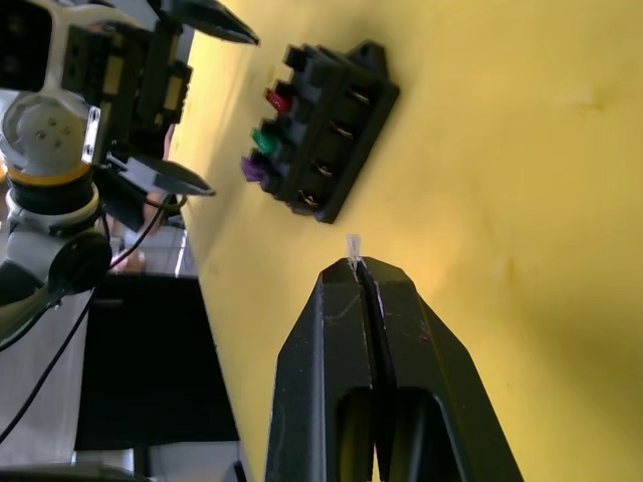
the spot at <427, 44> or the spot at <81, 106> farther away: the spot at <81, 106>
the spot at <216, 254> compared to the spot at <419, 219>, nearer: the spot at <419, 219>
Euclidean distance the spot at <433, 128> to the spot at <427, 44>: 33 mm
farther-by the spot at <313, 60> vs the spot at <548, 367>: 59 mm
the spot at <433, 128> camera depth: 136 mm
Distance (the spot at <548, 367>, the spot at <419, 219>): 60 mm
